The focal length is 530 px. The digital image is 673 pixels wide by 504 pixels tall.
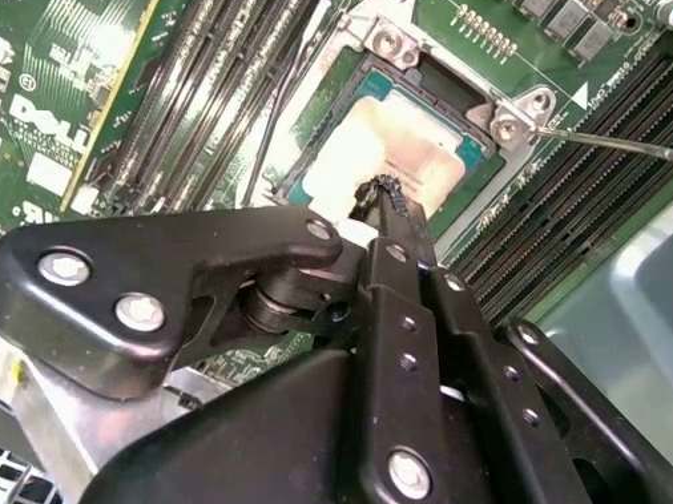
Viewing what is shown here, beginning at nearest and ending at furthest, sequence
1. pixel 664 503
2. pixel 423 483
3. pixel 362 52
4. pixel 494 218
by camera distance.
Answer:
pixel 423 483, pixel 664 503, pixel 362 52, pixel 494 218

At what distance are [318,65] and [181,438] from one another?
0.129m

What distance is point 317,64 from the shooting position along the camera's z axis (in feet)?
0.534

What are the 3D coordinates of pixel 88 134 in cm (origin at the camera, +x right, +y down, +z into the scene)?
(-8.4, -3.9, 17.9)

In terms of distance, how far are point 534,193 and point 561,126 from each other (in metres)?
0.023

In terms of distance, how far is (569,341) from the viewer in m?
0.194

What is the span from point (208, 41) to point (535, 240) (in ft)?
0.421

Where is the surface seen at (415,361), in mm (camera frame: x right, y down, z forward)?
(13, 18, 86)

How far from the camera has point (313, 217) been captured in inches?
4.78

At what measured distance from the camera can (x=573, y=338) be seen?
19.3cm

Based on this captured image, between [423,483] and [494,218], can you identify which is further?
[494,218]

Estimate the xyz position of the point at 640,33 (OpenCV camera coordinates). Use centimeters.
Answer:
(9.1, -6.6, 15.5)

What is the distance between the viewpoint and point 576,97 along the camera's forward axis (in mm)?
165

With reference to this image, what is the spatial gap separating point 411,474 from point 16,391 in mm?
55

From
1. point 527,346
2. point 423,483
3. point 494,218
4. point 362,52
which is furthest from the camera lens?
point 494,218

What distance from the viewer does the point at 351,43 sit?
15.9 centimetres

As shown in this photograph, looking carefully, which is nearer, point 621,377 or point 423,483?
point 423,483

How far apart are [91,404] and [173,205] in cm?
12.6

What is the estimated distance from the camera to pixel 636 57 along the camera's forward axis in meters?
0.158

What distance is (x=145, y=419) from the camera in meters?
0.071

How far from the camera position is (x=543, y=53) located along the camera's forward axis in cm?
15.9

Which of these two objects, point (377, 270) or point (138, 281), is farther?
point (377, 270)

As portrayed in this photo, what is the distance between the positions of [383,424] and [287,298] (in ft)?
0.159
